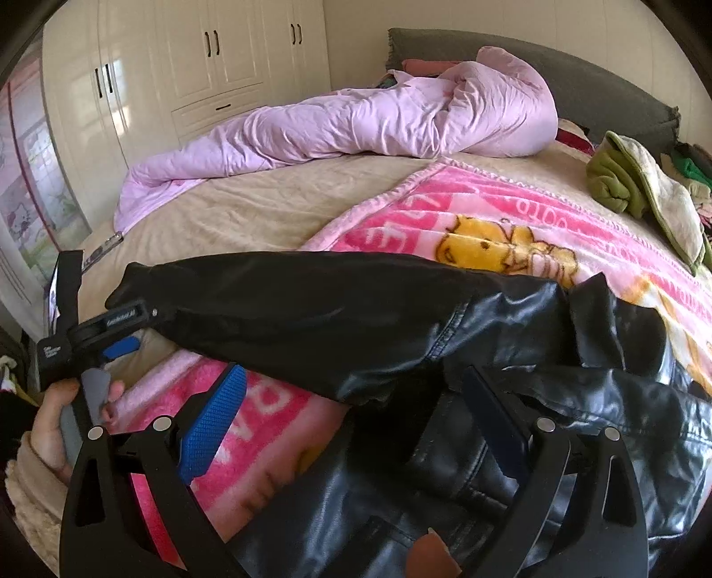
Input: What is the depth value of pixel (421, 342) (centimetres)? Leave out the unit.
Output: 20.1
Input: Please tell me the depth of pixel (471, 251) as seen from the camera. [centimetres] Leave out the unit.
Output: 30.6
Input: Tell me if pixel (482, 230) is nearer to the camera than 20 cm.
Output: no
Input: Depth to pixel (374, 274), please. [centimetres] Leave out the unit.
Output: 26.2
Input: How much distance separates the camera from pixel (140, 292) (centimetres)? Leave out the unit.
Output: 27.5
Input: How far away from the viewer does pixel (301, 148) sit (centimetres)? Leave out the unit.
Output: 58.2
